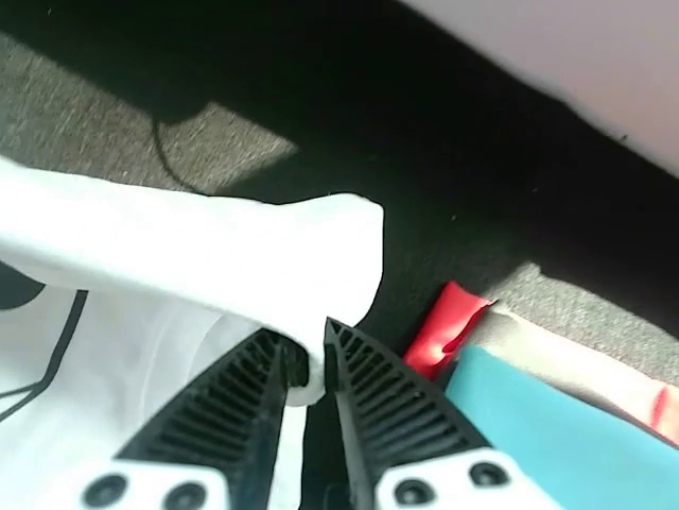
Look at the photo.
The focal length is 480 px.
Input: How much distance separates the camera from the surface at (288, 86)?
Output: It's about 10.9 inches away.
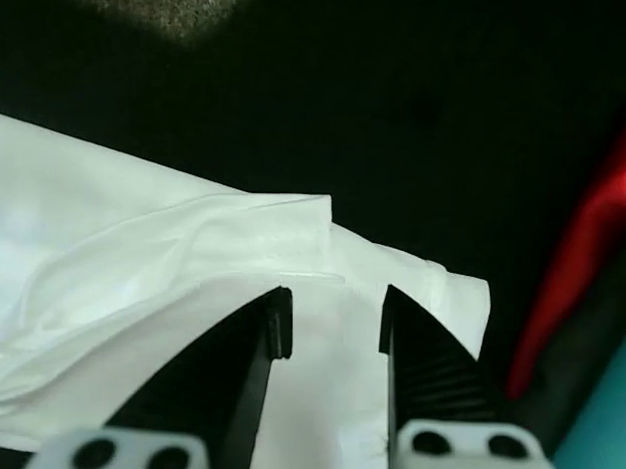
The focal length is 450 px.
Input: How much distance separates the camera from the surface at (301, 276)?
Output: It's about 6.5 inches away.
